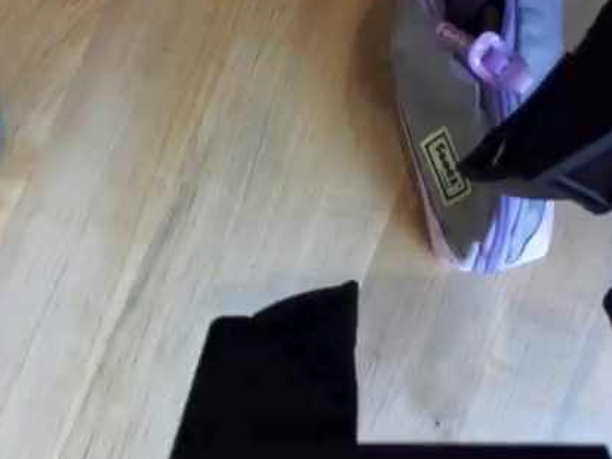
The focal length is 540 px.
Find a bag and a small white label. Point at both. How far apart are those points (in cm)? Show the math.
Bag: pixel (469, 77), depth ≈ 27.2 cm
Small white label: pixel (439, 148), depth ≈ 30.0 cm
Gap in the image plane ≈ 3.2 cm
Depth gap = 30.0 − 27.2 = 2.8 cm
Total distance = √(gap in the image plane² + depth gap²) = √(3.2² + 2.8²) = 4.3 cm
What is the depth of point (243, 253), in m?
0.348
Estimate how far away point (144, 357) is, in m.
0.345
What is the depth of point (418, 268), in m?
0.345
